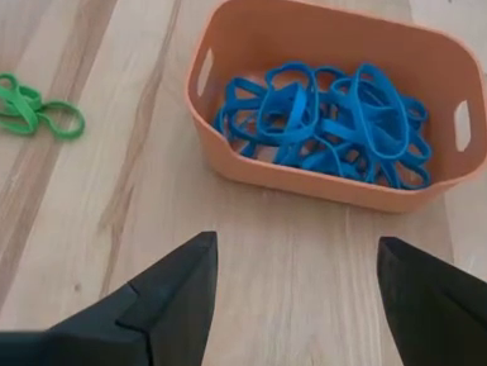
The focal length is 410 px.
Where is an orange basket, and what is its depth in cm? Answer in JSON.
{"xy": [268, 31], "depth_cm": 25.2}
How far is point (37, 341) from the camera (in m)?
0.035
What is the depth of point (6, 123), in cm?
24.2
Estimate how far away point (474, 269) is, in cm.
23.2
